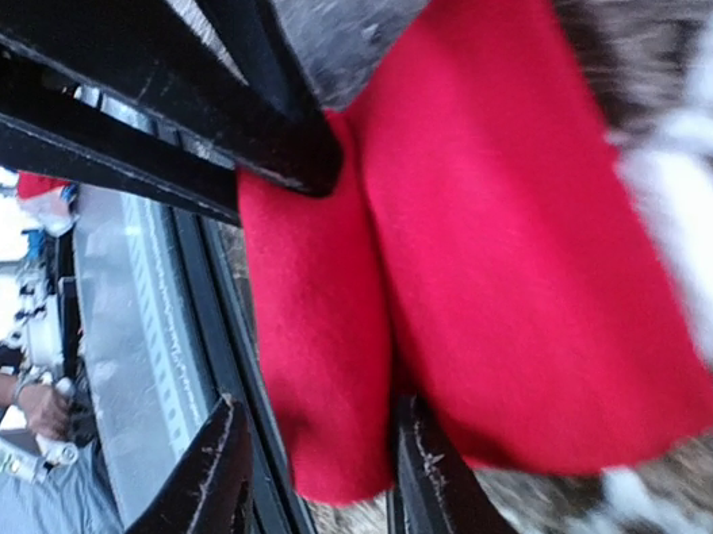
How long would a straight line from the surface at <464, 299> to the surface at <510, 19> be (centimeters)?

4.5 centimeters

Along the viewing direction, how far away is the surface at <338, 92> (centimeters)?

10.8 centimeters

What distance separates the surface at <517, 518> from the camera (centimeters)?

7.4 centimeters

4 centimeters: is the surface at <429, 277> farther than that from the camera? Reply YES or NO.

YES

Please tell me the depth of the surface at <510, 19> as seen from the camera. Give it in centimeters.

5.9 centimeters

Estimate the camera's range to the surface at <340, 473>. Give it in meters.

0.078 meters

